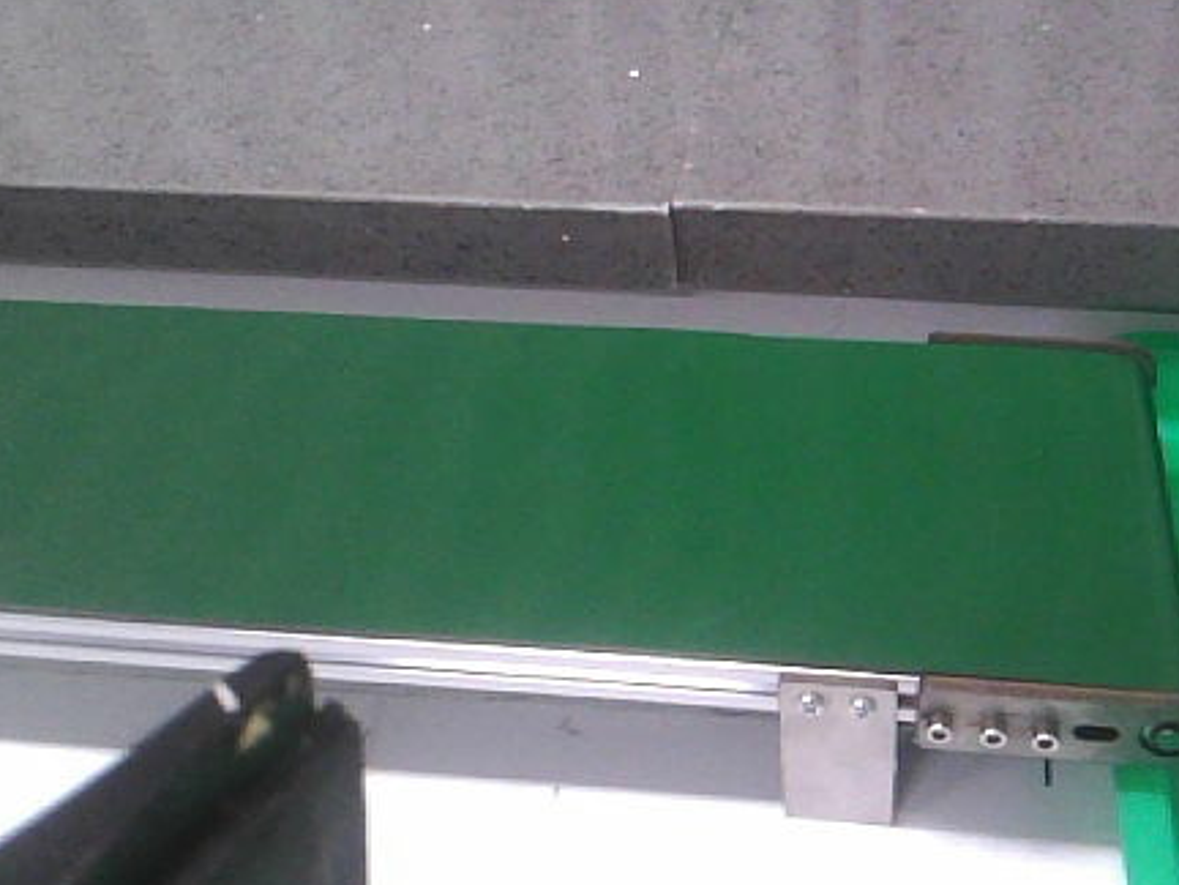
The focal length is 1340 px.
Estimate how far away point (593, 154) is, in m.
0.562
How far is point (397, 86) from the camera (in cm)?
61.5
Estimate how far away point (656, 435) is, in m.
0.452
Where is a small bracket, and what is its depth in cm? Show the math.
Location: (841, 719)
Endpoints: (781, 749), (896, 749)
Size in the image = 896 − 781 = 115 px
True size ≈ 3.4 cm
Depth = focal length × true size ÷ size in the image = 1340 × 3.4 ÷ 115 = 39.6 cm
